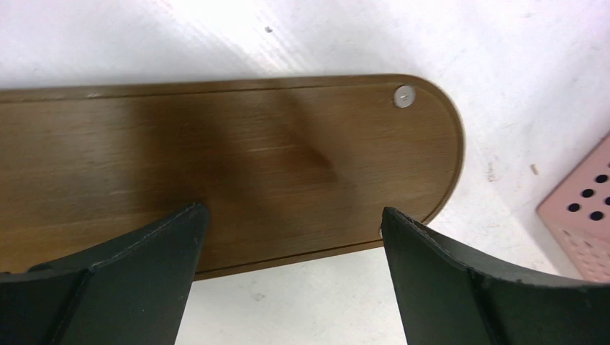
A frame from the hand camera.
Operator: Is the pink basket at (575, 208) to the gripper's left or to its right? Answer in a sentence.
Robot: To reach the pink basket at (575, 208), the hand has to go right.
